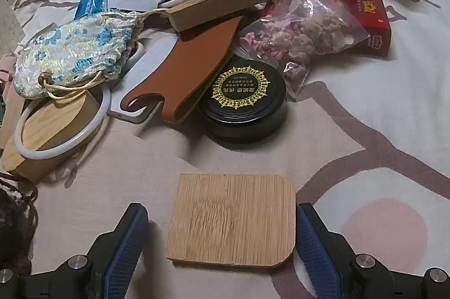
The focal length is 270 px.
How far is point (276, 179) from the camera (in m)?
0.118
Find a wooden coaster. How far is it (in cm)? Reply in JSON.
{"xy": [237, 220], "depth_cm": 11.1}
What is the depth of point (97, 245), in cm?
8.4
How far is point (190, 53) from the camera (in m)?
0.159
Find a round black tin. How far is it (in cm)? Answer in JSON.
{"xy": [242, 107], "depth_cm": 13.1}
